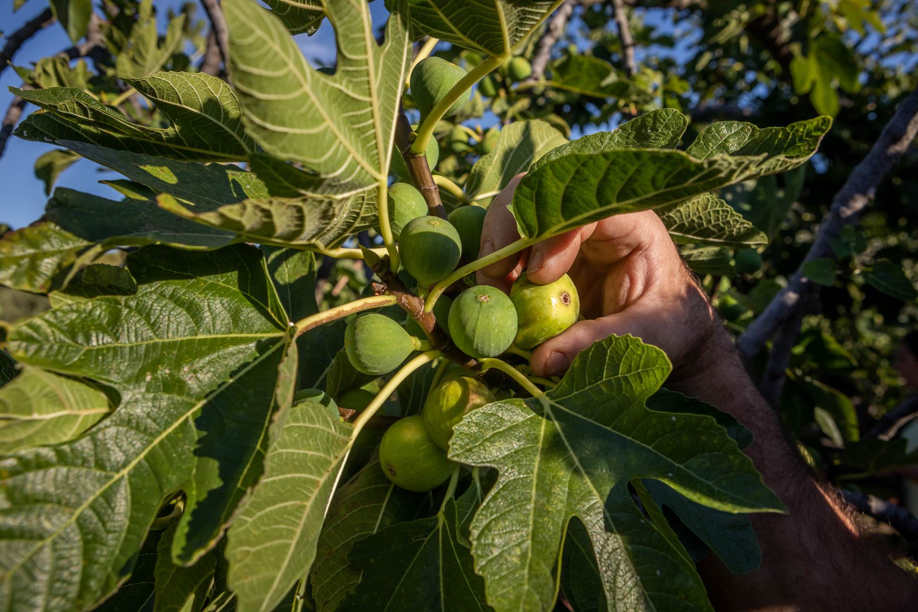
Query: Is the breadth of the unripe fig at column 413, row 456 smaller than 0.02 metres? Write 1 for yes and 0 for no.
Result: 0
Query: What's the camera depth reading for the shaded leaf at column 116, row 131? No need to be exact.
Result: About 0.35 metres.
